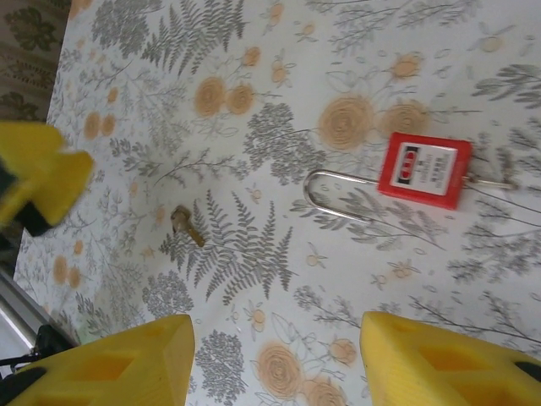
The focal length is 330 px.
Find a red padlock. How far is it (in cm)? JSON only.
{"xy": [423, 173], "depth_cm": 19.1}
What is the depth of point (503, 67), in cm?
19.1
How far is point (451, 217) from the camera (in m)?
0.199
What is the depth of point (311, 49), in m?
0.264
